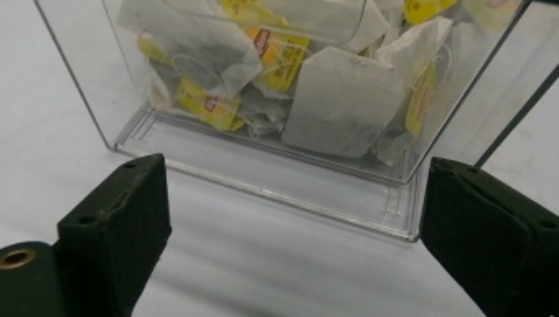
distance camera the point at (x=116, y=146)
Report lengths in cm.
18.3
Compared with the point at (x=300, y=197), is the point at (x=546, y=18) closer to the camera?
yep
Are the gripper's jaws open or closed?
The gripper's jaws are open.
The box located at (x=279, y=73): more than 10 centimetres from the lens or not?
yep
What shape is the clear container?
It is a rectangular box shape.
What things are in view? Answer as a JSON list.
["clear plastic container", "tea bags", "yellow tags", "black gripper jaws", "white surface"]
